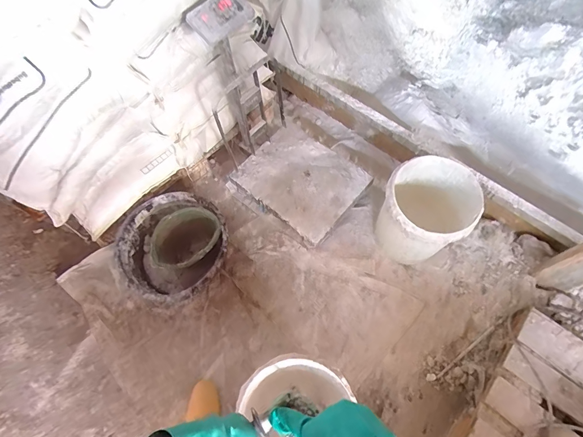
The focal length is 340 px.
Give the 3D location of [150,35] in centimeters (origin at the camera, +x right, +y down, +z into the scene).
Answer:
(-44.0, -57.2, 107.0)

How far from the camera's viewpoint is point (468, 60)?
2034 millimetres

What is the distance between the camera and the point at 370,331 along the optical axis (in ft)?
4.281

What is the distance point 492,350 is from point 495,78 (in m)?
1.537

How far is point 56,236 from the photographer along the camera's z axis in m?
1.547

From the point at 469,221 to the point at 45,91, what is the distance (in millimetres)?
1314

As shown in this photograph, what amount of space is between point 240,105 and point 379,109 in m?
0.688

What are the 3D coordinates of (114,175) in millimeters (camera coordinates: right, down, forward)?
(-684, -165, 1323)

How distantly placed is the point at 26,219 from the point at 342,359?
61.09 inches

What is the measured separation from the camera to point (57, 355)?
129.5cm

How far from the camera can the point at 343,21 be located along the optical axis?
1.708 metres

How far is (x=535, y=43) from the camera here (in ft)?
6.319

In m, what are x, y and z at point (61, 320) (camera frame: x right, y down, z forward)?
(-0.903, 0.400, 1.344)

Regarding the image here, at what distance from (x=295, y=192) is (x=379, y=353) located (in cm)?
71.9

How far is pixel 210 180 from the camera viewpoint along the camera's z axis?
1671 millimetres

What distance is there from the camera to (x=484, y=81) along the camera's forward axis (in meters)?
1.957

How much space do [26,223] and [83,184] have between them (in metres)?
0.564

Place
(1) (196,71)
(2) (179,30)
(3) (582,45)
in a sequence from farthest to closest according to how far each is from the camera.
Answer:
(3) (582,45) → (1) (196,71) → (2) (179,30)

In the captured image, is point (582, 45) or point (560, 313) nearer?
point (560, 313)

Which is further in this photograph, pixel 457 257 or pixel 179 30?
pixel 457 257

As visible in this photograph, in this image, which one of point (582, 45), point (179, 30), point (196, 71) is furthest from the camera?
point (582, 45)

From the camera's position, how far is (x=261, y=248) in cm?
147.4
